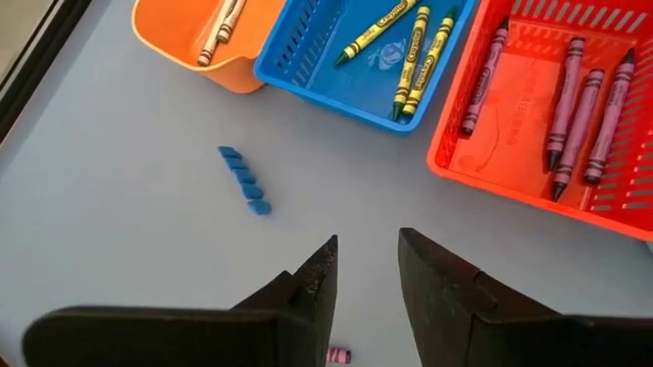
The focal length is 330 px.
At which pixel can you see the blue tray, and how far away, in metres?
(352, 84), 0.256 metres

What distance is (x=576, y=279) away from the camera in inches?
7.94

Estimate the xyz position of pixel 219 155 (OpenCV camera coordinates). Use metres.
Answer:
(-0.091, -0.026, 0.275)

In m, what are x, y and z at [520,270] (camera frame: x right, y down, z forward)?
(0.122, 0.053, 0.210)

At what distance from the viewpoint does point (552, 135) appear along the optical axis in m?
0.21

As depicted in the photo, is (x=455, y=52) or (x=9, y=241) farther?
(x=9, y=241)

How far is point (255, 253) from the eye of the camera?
0.830 ft

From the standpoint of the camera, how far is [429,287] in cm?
7.7

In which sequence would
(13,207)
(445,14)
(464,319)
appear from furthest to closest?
1. (13,207)
2. (445,14)
3. (464,319)

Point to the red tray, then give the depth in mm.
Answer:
(551, 102), 221 mm

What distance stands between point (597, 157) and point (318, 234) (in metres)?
0.18

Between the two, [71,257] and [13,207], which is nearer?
[71,257]

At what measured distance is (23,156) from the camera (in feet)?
1.07

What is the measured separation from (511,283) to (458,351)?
175mm

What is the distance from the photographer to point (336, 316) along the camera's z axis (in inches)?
9.10

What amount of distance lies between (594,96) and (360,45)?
0.16m

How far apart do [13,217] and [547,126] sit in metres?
0.47

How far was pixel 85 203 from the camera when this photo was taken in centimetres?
29.9

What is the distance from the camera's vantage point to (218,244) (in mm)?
261
